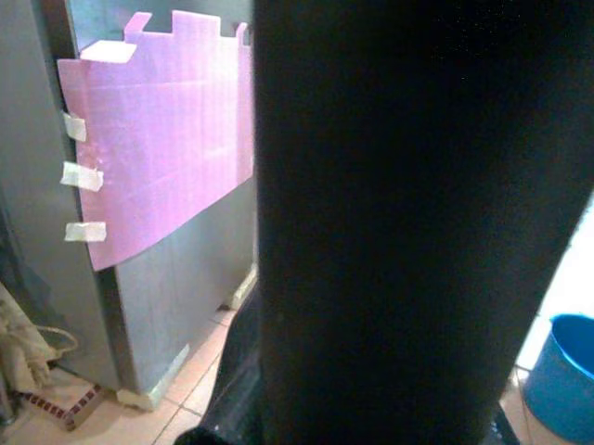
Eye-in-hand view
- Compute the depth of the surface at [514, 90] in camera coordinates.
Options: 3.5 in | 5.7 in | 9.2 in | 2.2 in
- 2.2 in
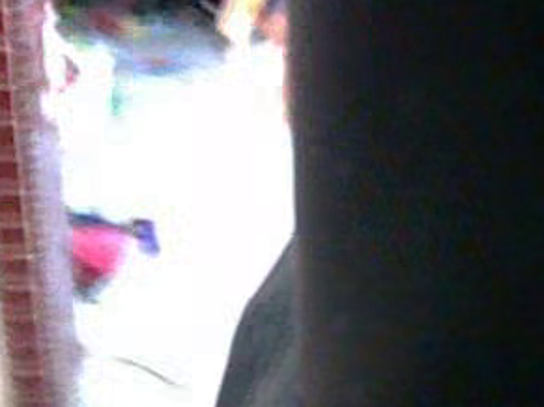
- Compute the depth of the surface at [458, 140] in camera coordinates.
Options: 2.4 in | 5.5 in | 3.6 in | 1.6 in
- 2.4 in
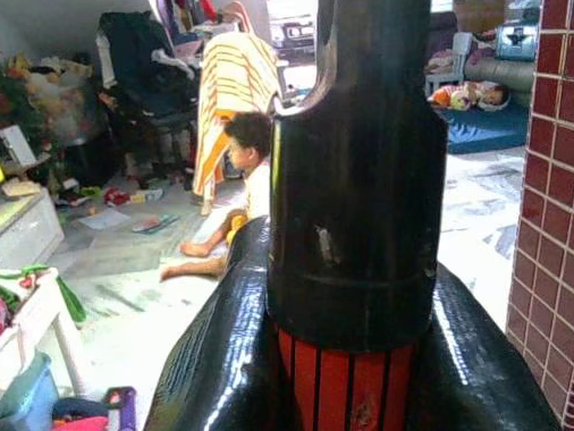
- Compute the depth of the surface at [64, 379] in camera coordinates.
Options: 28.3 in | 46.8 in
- 46.8 in
